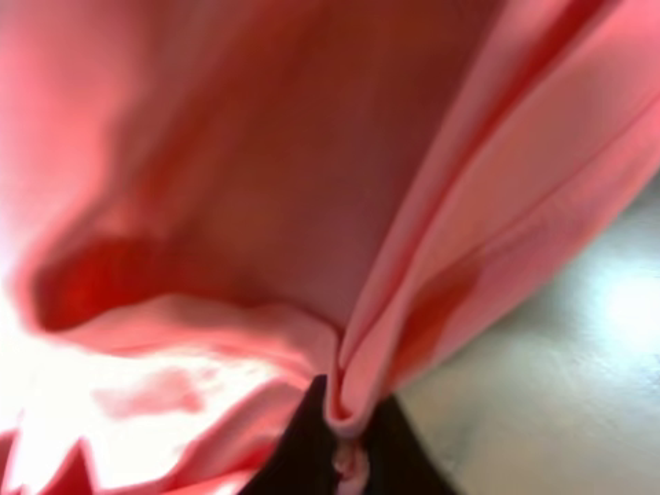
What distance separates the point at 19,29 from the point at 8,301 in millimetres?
74

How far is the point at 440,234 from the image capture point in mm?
91

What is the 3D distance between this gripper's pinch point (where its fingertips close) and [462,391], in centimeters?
2.9

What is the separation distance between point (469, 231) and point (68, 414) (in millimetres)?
125

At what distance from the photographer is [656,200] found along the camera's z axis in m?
0.078

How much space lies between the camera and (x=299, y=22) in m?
0.085

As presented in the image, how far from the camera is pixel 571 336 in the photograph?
91 millimetres

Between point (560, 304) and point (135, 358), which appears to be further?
point (135, 358)

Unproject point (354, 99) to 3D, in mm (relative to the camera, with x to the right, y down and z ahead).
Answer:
(5, -29, 87)

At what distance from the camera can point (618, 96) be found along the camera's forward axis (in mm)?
76

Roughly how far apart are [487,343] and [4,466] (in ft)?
0.548

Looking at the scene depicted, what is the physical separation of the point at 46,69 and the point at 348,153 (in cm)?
7.5

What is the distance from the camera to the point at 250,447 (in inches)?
4.68

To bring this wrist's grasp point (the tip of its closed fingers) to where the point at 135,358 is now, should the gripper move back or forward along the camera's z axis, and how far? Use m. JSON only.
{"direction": "forward", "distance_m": 0.027}

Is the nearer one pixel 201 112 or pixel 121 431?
pixel 201 112

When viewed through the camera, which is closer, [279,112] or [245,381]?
[279,112]

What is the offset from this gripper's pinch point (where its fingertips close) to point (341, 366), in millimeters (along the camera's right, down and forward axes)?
(-1, -7, 10)

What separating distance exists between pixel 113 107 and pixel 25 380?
0.094 metres

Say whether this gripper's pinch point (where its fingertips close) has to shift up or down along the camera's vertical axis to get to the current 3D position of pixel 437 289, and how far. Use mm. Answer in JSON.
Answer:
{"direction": "up", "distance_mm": 25}

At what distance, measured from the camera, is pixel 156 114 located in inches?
3.97

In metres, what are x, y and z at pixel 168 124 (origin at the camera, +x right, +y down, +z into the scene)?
(-0.036, -0.027, 0.101)

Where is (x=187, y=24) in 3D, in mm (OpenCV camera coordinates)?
(-29, -46, 92)

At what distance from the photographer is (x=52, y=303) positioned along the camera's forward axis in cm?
12.7

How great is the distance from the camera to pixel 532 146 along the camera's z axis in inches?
3.24

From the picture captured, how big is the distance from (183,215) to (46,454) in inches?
3.70
